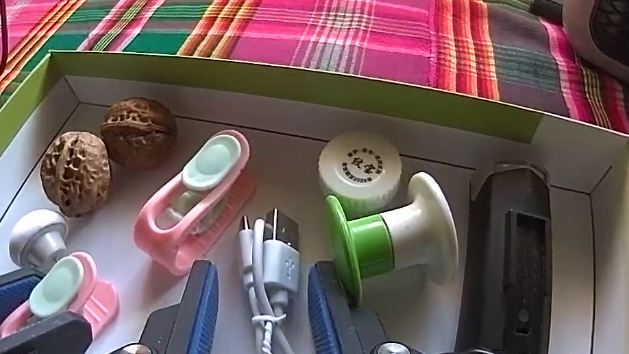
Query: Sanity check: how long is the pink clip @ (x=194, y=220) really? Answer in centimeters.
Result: Approximately 4.6 centimeters.
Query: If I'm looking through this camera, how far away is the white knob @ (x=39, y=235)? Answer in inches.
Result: Approximately 5.1 inches.
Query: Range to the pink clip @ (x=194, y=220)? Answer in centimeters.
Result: Approximately 12.6 centimeters.
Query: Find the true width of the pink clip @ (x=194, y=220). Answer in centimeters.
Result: Approximately 2.6 centimeters.
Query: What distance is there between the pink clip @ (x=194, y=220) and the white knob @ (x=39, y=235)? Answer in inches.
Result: Approximately 2.2 inches.
